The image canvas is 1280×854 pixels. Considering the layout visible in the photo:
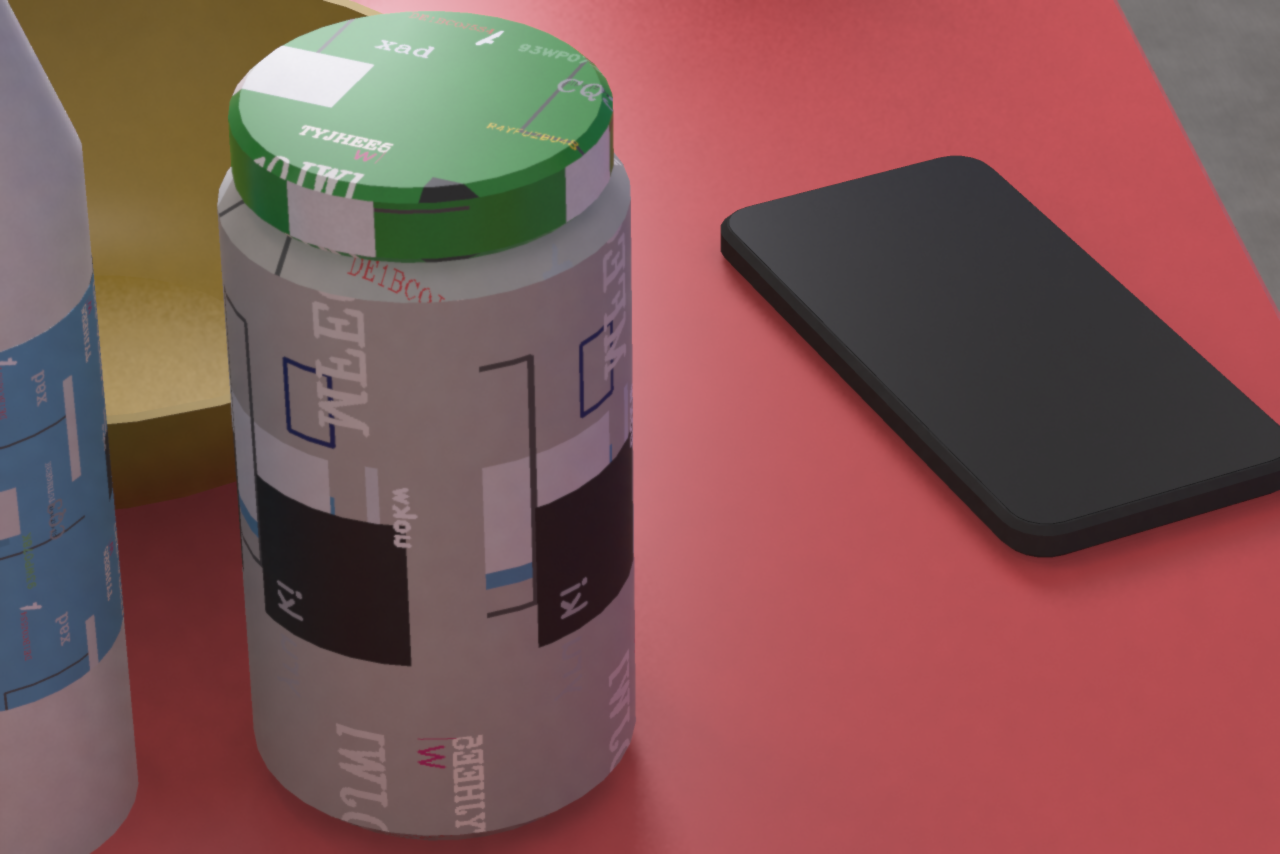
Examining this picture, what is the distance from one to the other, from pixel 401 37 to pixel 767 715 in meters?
0.158

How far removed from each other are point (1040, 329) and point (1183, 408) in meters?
0.043

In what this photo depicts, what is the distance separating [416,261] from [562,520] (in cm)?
6.2

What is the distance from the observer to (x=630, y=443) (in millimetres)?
801

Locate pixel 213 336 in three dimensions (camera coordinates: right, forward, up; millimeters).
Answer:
(-94, 962, 20)

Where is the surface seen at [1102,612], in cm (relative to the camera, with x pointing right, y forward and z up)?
(9.3, 88.0, -3.7)

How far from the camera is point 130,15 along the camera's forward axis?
100.5 cm

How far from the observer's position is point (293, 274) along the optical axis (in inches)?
29.67

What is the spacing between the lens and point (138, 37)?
100.5cm

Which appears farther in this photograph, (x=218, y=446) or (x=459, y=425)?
(x=218, y=446)

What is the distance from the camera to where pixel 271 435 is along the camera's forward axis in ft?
2.550

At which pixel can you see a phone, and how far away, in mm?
(1005,355), 945 mm

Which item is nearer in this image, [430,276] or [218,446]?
[430,276]

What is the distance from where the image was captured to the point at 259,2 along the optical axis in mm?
998

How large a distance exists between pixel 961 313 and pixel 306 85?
0.762 feet

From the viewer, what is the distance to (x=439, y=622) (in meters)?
0.785

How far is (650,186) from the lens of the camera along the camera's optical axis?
1024mm

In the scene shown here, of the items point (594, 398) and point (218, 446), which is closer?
point (594, 398)
